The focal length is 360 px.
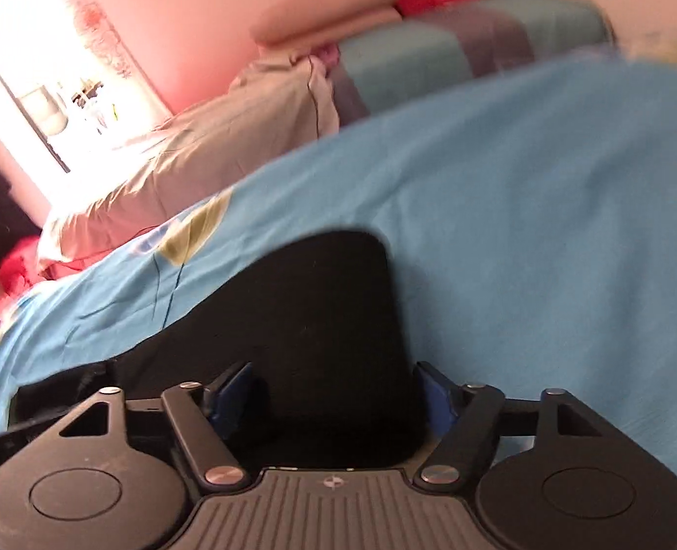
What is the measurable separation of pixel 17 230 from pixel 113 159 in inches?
47.84

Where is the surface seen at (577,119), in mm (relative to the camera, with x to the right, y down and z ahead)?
(192, -125, 229)

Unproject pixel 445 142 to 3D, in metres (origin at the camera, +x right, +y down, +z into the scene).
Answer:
(0.088, -0.109, 0.280)

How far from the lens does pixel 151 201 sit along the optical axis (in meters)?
0.857

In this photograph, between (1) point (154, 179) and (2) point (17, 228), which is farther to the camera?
(2) point (17, 228)

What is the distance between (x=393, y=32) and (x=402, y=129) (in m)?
0.720

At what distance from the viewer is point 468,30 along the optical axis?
64.9cm

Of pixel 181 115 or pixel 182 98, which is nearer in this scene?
pixel 181 115

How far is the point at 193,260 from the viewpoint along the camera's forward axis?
0.353m

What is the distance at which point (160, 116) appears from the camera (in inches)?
53.61

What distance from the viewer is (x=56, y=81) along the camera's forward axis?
59.85 inches

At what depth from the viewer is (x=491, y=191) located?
0.739 feet

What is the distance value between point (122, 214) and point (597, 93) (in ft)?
3.436

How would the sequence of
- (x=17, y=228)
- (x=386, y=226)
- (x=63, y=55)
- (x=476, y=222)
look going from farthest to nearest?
(x=17, y=228), (x=63, y=55), (x=386, y=226), (x=476, y=222)

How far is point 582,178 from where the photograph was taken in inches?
7.64

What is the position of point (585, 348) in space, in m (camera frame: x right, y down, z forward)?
(0.109, 0.032, 0.134)

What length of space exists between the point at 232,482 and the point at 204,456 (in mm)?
11

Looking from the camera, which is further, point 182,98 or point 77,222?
point 182,98

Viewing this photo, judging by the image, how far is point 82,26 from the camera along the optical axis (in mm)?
1001

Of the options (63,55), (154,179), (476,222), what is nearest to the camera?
(476,222)

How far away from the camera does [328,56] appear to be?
0.842 metres

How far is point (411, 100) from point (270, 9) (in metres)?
0.658

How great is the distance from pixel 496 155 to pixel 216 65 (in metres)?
1.348
